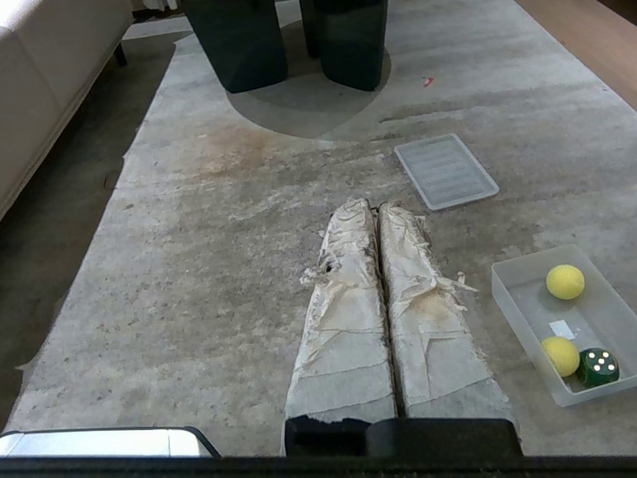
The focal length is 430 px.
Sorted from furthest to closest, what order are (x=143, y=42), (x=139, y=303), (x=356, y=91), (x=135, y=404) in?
(x=143, y=42)
(x=356, y=91)
(x=139, y=303)
(x=135, y=404)

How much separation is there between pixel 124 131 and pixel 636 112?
63.35 inches

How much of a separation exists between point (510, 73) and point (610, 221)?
0.719 meters

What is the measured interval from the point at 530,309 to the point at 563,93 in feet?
2.767

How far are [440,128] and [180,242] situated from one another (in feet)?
2.620

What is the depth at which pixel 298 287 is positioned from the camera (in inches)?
36.05

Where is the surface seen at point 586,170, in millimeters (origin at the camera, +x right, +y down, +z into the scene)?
(677, -173, 1036)

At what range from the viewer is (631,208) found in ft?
3.054

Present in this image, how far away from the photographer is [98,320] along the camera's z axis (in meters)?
0.939

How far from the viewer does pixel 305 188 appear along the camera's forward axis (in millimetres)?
1141

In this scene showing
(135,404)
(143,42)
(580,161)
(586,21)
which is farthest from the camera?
(143,42)

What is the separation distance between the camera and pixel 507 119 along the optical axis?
122.8 centimetres

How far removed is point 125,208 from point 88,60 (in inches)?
24.07

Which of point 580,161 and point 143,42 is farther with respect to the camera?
point 143,42

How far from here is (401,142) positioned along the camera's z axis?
48.11 inches

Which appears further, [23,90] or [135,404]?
[23,90]

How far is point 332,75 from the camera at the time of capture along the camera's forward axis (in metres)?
1.507

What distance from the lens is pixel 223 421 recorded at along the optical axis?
2.445 ft

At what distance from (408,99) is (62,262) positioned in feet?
3.608

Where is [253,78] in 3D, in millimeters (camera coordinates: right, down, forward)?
(-232, -573, 1532)

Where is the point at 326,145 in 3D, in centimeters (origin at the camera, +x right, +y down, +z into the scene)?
(2.6, -27.8, 126.3)

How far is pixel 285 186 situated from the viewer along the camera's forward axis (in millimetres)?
1158

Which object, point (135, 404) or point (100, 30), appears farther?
point (100, 30)
